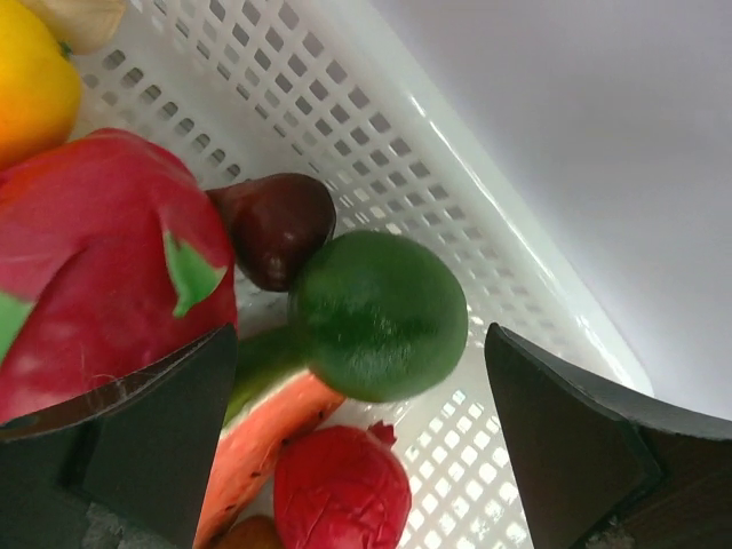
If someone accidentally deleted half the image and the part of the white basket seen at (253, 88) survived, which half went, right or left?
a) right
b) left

a

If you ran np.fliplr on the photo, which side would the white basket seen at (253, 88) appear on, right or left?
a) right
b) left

a

